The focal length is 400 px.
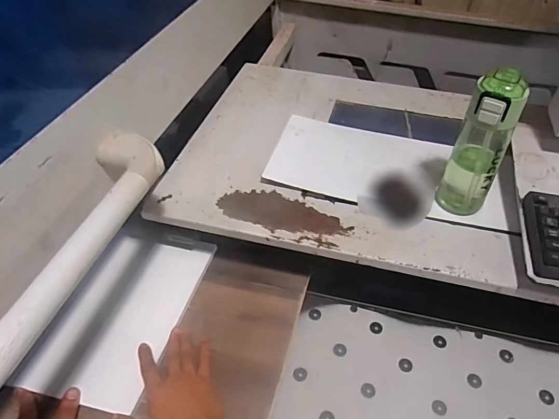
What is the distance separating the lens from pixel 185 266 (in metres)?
0.710

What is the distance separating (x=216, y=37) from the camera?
2.529 feet

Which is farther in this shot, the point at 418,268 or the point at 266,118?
the point at 266,118

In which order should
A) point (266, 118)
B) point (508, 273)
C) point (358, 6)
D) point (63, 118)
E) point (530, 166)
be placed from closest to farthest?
point (63, 118)
point (508, 273)
point (530, 166)
point (266, 118)
point (358, 6)

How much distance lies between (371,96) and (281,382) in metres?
0.597

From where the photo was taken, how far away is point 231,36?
0.839 m

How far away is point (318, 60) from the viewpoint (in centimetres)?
125.3

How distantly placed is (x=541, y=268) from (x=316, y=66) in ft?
3.101

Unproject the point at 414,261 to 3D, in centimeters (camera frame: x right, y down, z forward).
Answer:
(19.7, 7.6, 57.2)

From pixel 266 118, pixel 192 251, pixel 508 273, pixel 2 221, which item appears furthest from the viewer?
pixel 266 118

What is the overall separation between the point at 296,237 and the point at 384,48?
782 mm

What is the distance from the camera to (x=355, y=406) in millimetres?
553

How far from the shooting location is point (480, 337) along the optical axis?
0.609 meters

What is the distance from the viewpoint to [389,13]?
1.045 metres

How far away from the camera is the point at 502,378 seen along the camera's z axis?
56.9cm

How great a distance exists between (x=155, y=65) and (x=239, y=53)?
0.571m

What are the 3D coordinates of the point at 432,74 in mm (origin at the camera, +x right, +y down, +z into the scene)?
(444, -392, 1133)

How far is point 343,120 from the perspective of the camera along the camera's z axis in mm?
805

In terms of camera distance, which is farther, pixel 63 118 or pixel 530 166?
pixel 530 166

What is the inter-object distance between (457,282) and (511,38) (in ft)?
2.458

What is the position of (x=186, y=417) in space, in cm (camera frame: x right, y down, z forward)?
(-11.5, 25.9, 51.0)

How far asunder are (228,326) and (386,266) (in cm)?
26.5
